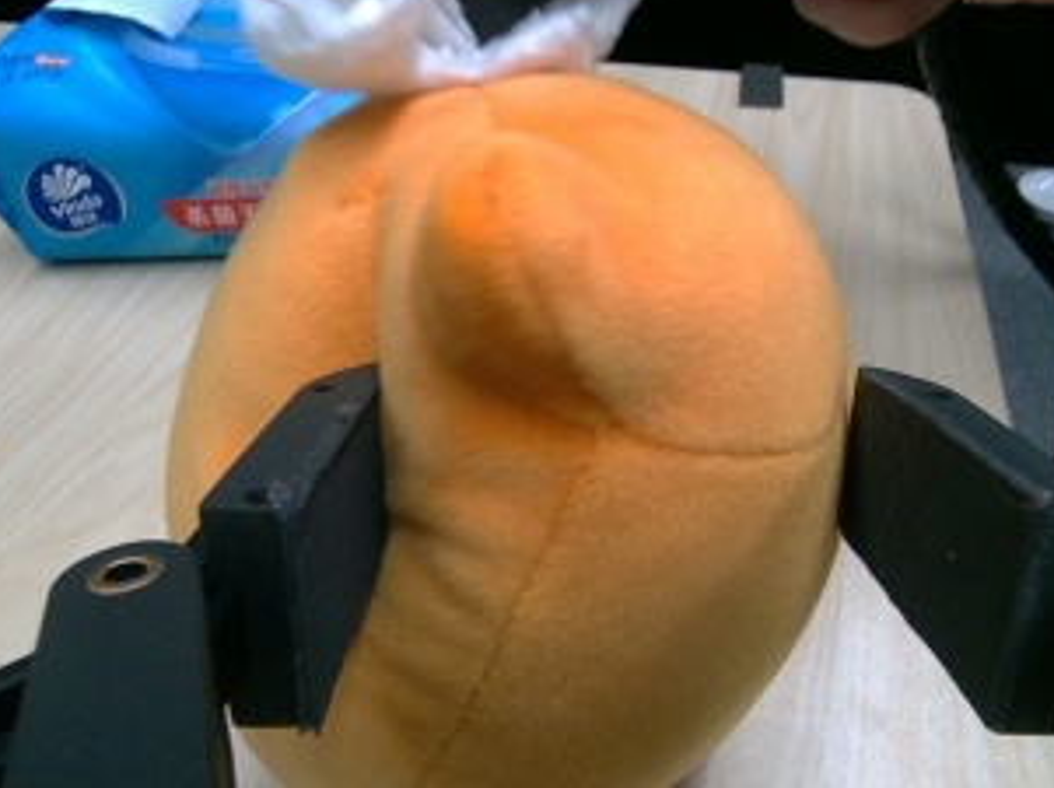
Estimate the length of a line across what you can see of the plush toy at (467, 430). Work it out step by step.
Physical span ≈ 8.3 cm
Edge pixels: (176, 430), (845, 430)
Span in the image = 845 - 176 = 669 px
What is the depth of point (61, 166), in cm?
25.6
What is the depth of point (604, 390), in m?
0.07
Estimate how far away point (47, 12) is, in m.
0.27
